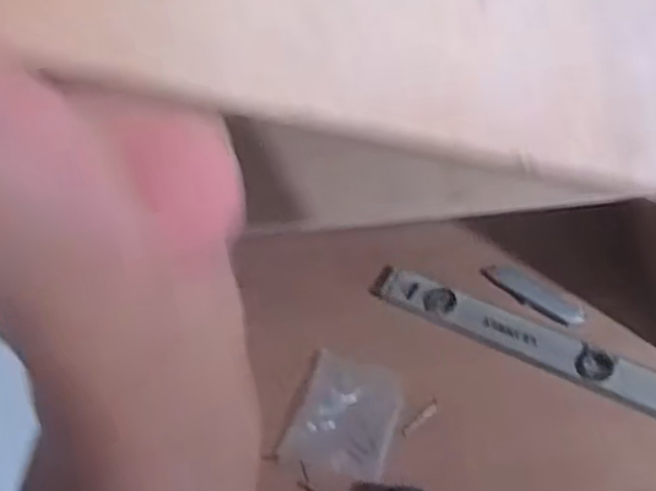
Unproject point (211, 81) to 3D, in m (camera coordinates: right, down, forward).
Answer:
(-0.031, -0.045, 0.199)

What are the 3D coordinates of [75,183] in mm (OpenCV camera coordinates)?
(-58, -15, 177)

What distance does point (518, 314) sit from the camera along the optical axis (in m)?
0.966

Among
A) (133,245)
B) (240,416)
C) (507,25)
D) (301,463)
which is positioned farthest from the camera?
(301,463)

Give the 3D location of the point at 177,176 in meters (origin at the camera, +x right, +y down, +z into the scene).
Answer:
(-0.039, -0.019, 0.197)

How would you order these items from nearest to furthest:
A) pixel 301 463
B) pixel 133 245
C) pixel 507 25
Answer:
pixel 133 245
pixel 507 25
pixel 301 463

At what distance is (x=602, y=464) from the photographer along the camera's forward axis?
33.32 inches

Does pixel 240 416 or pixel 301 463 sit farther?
pixel 301 463

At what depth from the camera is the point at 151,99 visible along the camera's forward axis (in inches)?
7.50

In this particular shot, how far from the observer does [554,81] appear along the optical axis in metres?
0.244

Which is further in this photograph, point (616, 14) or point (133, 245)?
point (616, 14)

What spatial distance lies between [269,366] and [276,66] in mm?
823

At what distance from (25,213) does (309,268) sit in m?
0.858

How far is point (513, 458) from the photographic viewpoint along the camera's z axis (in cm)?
89.9

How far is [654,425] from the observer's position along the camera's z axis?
2.773 ft

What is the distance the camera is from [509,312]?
0.969 m

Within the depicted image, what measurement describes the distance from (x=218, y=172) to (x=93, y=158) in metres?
0.037

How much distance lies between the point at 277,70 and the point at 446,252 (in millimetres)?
863

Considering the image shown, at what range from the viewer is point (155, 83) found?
19.1 centimetres

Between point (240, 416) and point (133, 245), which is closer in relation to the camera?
point (133, 245)

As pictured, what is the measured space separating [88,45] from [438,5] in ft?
0.347

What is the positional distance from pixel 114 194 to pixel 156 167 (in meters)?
0.014

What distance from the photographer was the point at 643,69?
266 millimetres
